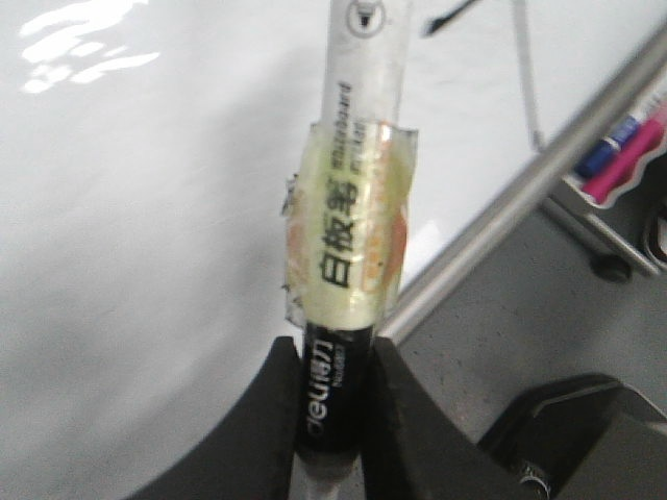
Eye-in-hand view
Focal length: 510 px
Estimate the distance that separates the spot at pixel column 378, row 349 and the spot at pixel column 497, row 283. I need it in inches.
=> 42.5 inches
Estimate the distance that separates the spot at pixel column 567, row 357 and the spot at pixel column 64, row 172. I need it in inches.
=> 44.0 inches
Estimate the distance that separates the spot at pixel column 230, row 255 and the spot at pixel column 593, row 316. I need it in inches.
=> 44.0 inches
